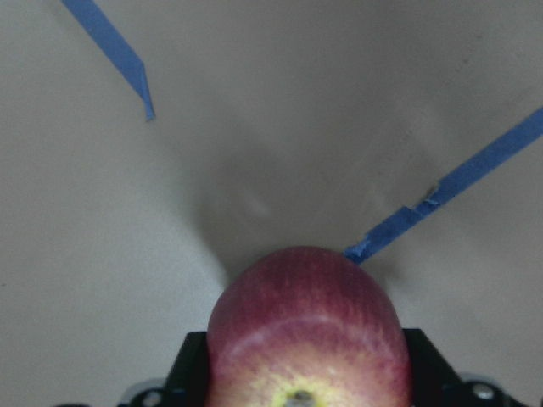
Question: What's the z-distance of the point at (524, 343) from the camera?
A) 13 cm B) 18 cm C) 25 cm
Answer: B)

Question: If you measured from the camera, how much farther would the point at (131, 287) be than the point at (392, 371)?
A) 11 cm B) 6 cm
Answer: B)

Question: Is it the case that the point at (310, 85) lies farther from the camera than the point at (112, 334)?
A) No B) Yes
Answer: A)

